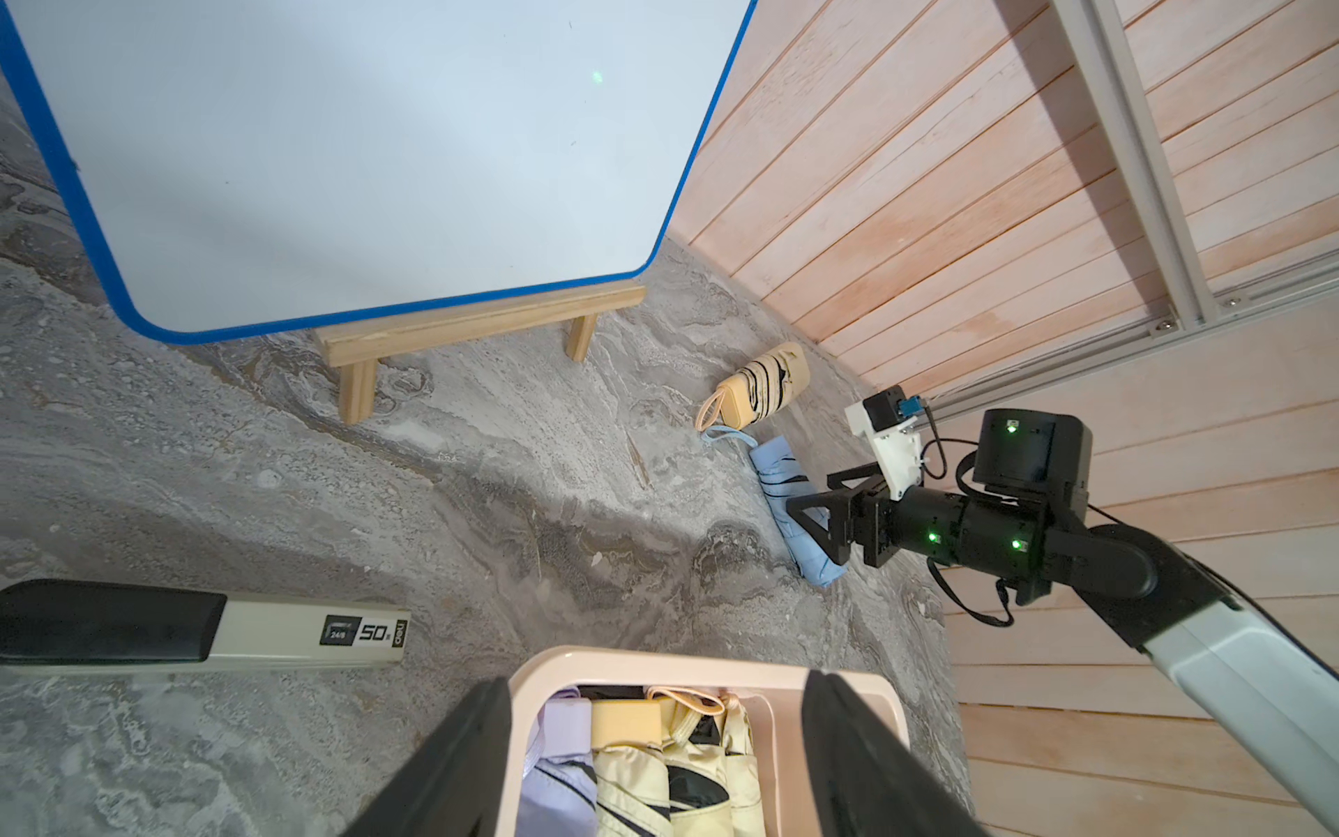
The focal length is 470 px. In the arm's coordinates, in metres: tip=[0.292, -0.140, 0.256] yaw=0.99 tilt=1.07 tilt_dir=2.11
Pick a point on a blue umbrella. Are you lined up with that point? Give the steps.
Blue umbrella: at (783, 480)
Going straight down, the gripper lands at: (395, 676)
Error right in the image ≈ 0.336 m
Error up in the image ≈ 0.170 m
Image right, in the arm's axes = (cos(yaw), sin(yaw)) = (cos(0.99), sin(0.99)) = (0.549, 0.836)
Image up, in the arm's axes = (-sin(yaw), cos(yaw)) = (-0.836, 0.549)
Move = error right * image right + error up * image up = 0.336 * (0.549, 0.836) + 0.170 * (-0.836, 0.549) = (0.042, 0.374) m
New position = tip + move = (0.292, -0.140) + (0.042, 0.374) = (0.334, 0.234) m
Distance to move = sqrt(0.042^2 + 0.374^2) = 0.376 m
Lined up (within 0.02 m)? 0.376 >= 0.02, so no
